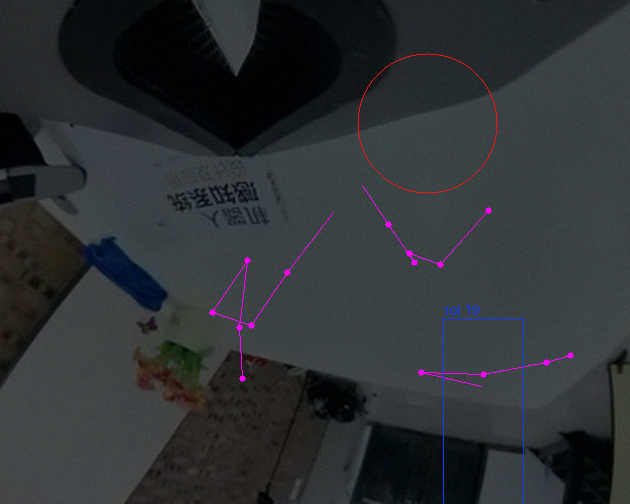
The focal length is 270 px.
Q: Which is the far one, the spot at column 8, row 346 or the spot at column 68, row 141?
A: The more distant is the spot at column 8, row 346.
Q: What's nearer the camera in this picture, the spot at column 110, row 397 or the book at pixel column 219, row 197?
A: The book at pixel column 219, row 197 is closer.
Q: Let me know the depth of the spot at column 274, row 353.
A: I'd estimate 22.0 inches.
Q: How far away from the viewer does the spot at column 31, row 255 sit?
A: The depth is 28.9 inches.
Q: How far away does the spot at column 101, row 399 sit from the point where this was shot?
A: Roughly 30.8 inches from the viewpoint.
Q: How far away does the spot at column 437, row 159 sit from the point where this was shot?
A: The camera is 7.0 inches from the spot at column 437, row 159.
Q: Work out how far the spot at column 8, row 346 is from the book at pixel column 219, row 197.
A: About 46.8 inches.
